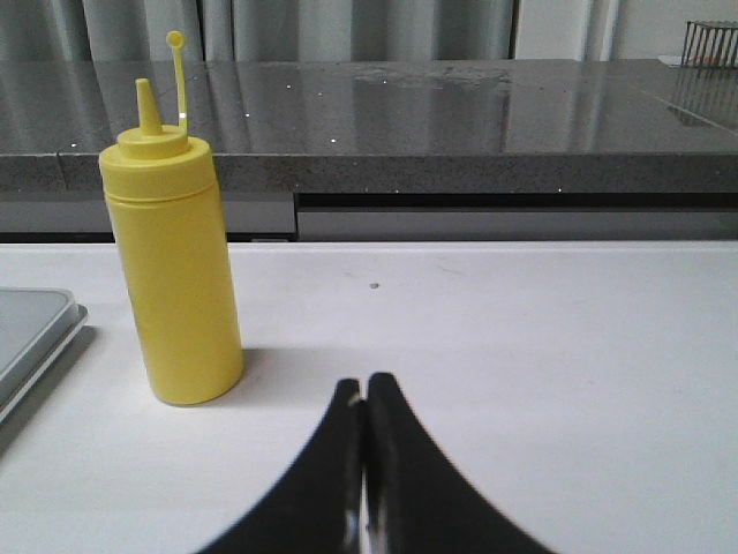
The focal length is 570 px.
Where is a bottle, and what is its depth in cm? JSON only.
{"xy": [174, 271], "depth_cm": 32.4}
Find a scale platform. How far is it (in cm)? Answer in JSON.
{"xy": [29, 329], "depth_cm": 39.1}
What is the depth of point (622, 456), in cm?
33.2
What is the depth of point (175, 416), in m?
0.365
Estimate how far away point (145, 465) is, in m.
0.330
